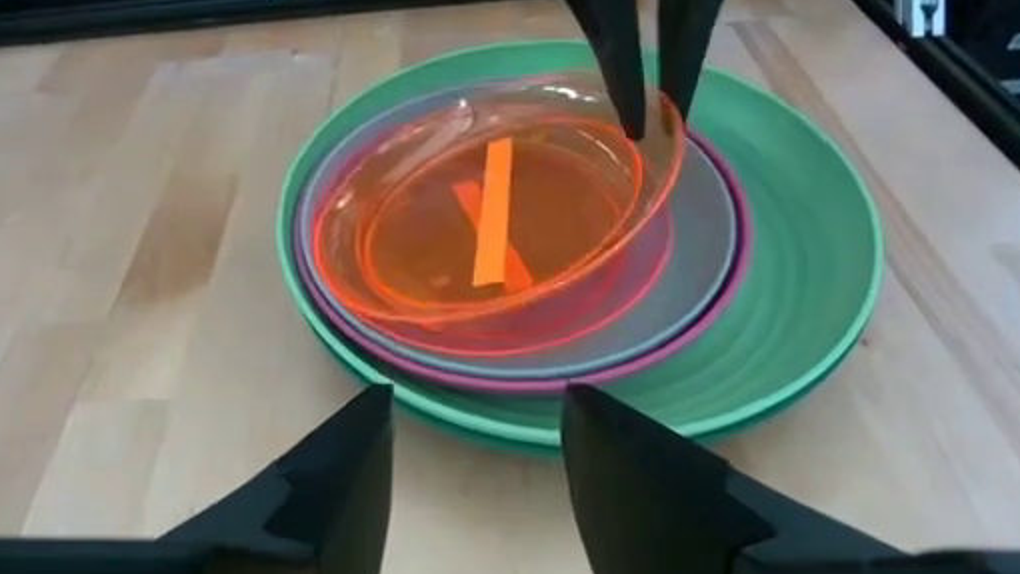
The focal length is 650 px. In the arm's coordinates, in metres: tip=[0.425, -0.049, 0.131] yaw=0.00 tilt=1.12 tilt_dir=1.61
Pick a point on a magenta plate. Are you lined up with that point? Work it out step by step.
Magenta plate: at (723, 303)
Going straight down, the gripper lands: below the image
Offset right in the image: about 0.096 m
Offset up in the image: about 0.102 m
Image right, in the arm's axes = (cos(yaw), sin(yaw)) = (cos(0.00), sin(0.00)) = (1.000, 0.000)
Image up, in the arm's axes = (-sin(yaw), cos(yaw)) = (0.000, 1.000)
Move = offset right * image right + offset up * image up = 0.096 * (1.000, 0.000) + 0.102 * (0.000, 1.000) = (0.096, 0.102) m
Target = tip + move = (0.425, -0.049) + (0.096, 0.102) = (0.521, 0.053) m
Distance to move = sqrt(0.096^2 + 0.102^2) = 0.140 m
Lined up (within 0.02 m)? 0.140 >= 0.02, so no
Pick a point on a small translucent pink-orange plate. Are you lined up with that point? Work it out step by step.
Small translucent pink-orange plate: at (491, 231)
Going straight down, the gripper lands: below the image
Offset right in the image: about 0.015 m
Offset up in the image: about 0.160 m
Image right, in the arm's axes = (cos(yaw), sin(yaw)) = (cos(0.00), sin(0.00)) = (1.000, 0.000)
Image up, in the arm's axes = (-sin(yaw), cos(yaw)) = (0.000, 1.000)
Move = offset right * image right + offset up * image up = 0.015 * (1.000, 0.000) + 0.160 * (0.000, 1.000) = (0.015, 0.160) m
Target = tip + move = (0.425, -0.049) + (0.015, 0.160) = (0.440, 0.111) m
Distance to move = sqrt(0.015^2 + 0.160^2) = 0.161 m
Lined up (within 0.02 m)? 0.161 >= 0.02, so no
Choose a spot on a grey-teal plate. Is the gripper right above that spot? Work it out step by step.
Grey-teal plate: at (681, 253)
Going straight down, the gripper lands: below the image
Offset right in the image: about 0.090 m
Offset up in the image: about 0.133 m
Image right, in the arm's axes = (cos(yaw), sin(yaw)) = (cos(0.00), sin(0.00)) = (1.000, 0.000)
Image up, in the arm's axes = (-sin(yaw), cos(yaw)) = (0.000, 1.000)
Move = offset right * image right + offset up * image up = 0.090 * (1.000, 0.000) + 0.133 * (0.000, 1.000) = (0.090, 0.133) m
Target = tip + move = (0.425, -0.049) + (0.090, 0.133) = (0.515, 0.084) m
Distance to move = sqrt(0.090^2 + 0.133^2) = 0.161 m
Lined up (within 0.02 m)? 0.161 >= 0.02, so no
